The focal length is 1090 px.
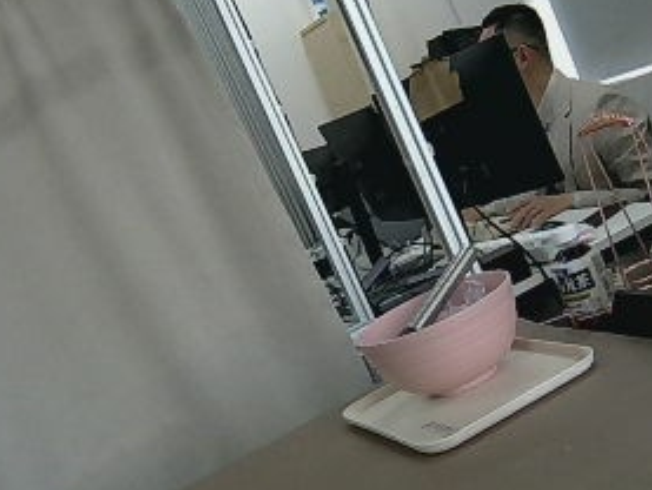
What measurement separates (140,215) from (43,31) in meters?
0.368

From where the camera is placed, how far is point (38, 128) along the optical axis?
199.5 centimetres

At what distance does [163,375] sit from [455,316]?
937mm

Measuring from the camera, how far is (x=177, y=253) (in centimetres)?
203.3

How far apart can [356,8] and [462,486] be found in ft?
2.399

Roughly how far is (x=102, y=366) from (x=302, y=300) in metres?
0.389

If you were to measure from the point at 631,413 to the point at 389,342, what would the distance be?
336 mm

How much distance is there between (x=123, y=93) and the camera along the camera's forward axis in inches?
80.25

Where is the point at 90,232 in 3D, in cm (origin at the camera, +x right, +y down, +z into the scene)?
(-42.4, -2.2, 199.9)

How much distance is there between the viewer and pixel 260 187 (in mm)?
2080

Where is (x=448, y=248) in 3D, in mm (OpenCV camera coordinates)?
(168, 5, 1489)

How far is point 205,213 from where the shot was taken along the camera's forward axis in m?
2.060

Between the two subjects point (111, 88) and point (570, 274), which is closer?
point (570, 274)

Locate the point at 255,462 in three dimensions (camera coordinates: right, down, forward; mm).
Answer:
(-88, 272, 1354)

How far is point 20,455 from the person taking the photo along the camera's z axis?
1.932 m

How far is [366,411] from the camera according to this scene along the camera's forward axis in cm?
132.9

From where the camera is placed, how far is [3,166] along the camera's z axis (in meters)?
1.973

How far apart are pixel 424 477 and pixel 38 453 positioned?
43.25 inches

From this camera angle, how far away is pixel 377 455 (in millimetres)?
1166
